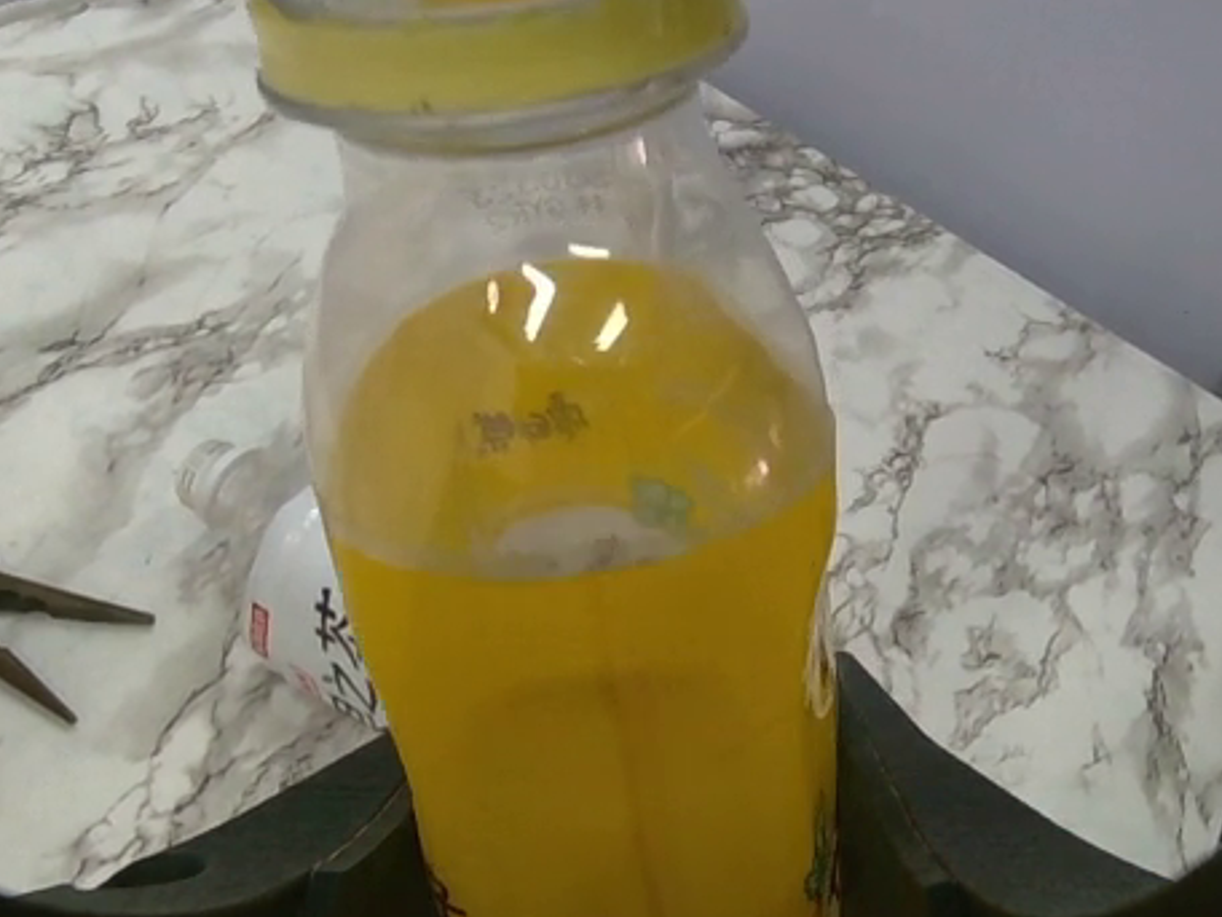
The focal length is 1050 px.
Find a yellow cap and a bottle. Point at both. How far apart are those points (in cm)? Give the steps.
Yellow cap: at (483, 44), depth ≈ 6.3 cm
Bottle: at (566, 414), depth ≈ 7.0 cm
Difference across the image ≈ 2.2 cm
Depth difference = 7.0 - 6.3 = 0.7 cm
Distance = √(difference across the image² + depth difference²) = √(2.2² + 0.7²) = 2.3 cm
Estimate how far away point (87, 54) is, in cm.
54.2
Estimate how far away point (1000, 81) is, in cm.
63.7
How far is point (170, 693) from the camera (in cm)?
35.5
